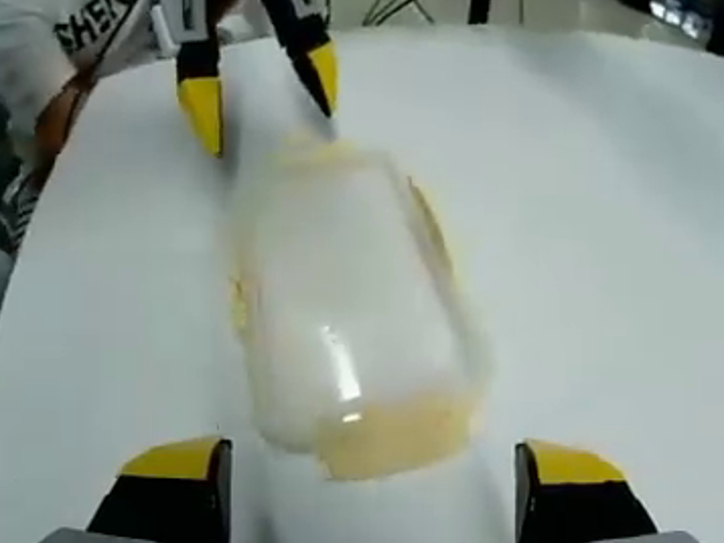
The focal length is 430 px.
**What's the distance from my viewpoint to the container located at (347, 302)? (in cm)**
The camera sees the container located at (347, 302) at a depth of 21.8 cm.

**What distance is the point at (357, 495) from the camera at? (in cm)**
The depth of the point at (357, 495) is 16.2 cm.

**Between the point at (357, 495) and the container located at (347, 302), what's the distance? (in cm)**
The straight-line distance between the point at (357, 495) and the container located at (347, 302) is 9.6 cm.

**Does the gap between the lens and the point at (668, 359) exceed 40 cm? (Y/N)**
N

